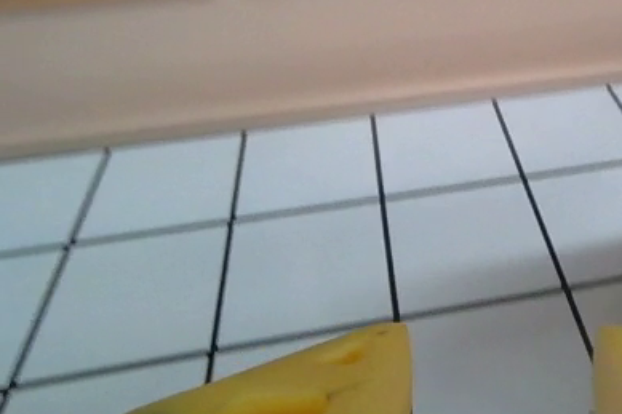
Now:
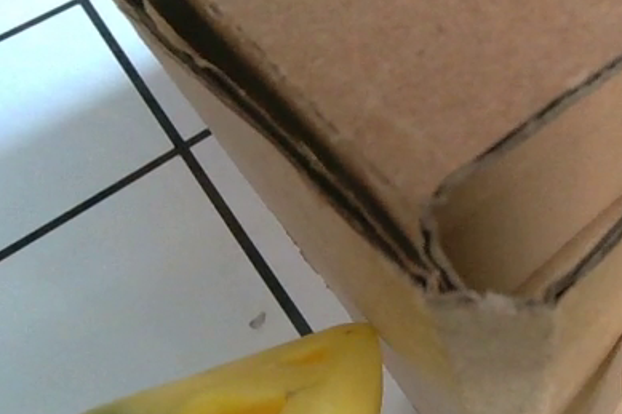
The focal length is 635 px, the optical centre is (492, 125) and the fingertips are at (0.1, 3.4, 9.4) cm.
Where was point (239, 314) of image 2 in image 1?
[582, 403]
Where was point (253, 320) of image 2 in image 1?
[591, 410]
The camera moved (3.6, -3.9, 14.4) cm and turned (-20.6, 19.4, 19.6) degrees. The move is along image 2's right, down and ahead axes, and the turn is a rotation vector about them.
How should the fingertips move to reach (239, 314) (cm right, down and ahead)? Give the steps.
In image 1: (582, 403)
Lens distortion: small
Corrected for the turn = (582, 403) rotated by (20.6, -19.4, -19.6) degrees = (412, 154)
Shift in x = 412 - 239 = 173 px
Pixels from centre = 412 - 492 = -80 px
Depth = (focal length * move right - pixels from centre * move ahead) / shift = (635 * 3.6 - (-80) * 14.4) / 173 = (2286 - (-1152)) / 173 = 3438 / 173 = 19.9 cm
Right of the camera = (x - centre x) * depth / focal length = (239 - 492) * 19.9 / 635 = -7.9 cm
Down from the camera = (y - centre y) * depth / focal length = (314 - 125) * 19.9 / 635 = 5.9 cm
Offset = (right, down, depth) - fingertips = (-7.9, 5.9, 19.9) - (0.1, 3.4, 9.4) = (-8.0, 2.5, 10.5) cm
Would closing now pinch that exact spot? no
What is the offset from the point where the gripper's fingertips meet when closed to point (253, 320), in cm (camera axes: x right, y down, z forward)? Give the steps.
In image 1: (591, 410)
Lens distortion: small
Corrected for the turn = (591, 410) rotated by (20.6, -19.4, -19.6) degrees = (422, 156)
Shift in x = 422 - 253 = 169 px
Pixels from centre = 422 - 492 = -70 px
Depth = (focal length * move right - pixels from centre * move ahead) / shift = (635 * 3.6 - (-70) * 14.4) / 169 = (2286 - (-1008)) / 169 = 3294 / 169 = 19.5 cm
Right of the camera = (x - centre x) * depth / focal length = (253 - 492) * 19.5 / 635 = -7.3 cm
Down from the camera = (y - centre y) * depth / focal length = (320 - 125) * 19.5 / 635 = 6.0 cm
Offset = (right, down, depth) - fingertips = (-7.3, 6.0, 19.5) - (0.1, 3.4, 9.4) = (-7.4, 2.6, 10.1) cm
Would closing now pinch that exact spot? no
